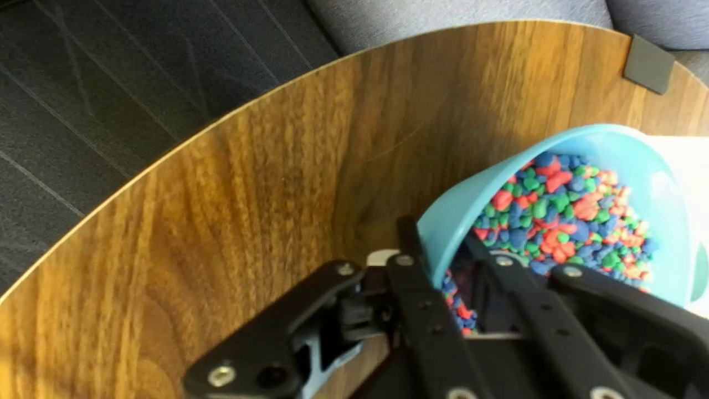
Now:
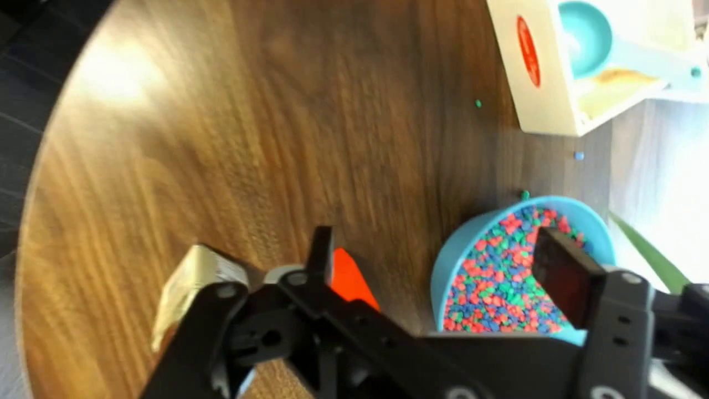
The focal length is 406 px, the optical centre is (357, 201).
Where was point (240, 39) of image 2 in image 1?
[331, 214]
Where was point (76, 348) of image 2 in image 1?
out of view
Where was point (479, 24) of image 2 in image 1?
hidden
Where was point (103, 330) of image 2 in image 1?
out of view
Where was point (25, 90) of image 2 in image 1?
out of view
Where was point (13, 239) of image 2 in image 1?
out of view
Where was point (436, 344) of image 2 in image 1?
on the gripper
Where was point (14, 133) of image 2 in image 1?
out of view
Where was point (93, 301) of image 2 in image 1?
out of view
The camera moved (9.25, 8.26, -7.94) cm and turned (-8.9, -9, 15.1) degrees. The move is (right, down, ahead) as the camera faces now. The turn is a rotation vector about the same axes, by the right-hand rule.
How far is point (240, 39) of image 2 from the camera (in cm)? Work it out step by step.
Match in image 1: (331, 214)
Lens distortion: small
Without the rotation = (331, 214) rotated by (8.9, 9, -15.1) degrees = (390, 149)
Shift in x = 390 - 240 = 150 px
Pixels from centre = 390 - 357 = 33 px
Depth = (focal length × move right - pixels from centre × move ahead) / shift = (406 × 9.25 - 33 × (-7.94)) / 150 = (3755.5 - (-262.02)) / 150 = 4017.52 / 150 = 26.8 cm
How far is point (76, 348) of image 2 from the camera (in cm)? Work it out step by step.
Match in image 1: out of view, so can't triangulate
Depth by eye ≈ 27.7 cm
